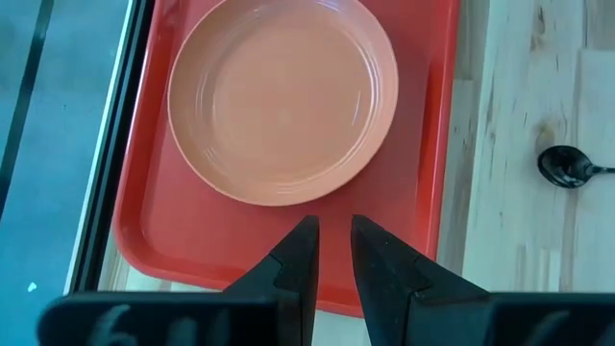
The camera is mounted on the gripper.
Prompt: The tray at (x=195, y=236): how far in front of the fingers, along the direction the hand points?
A: 0.217 m
B: 0.144 m
Response: A

Prompt: As viewed from the wrist camera, by how much is the tray above or below the gripper's line?
A: 0.134 m down
B: 0.134 m up
Response: A

Prompt: How far should the hand move laterally to line up with the tray?
A: 0.143 m to the left
B: 0.143 m to the right
Response: A

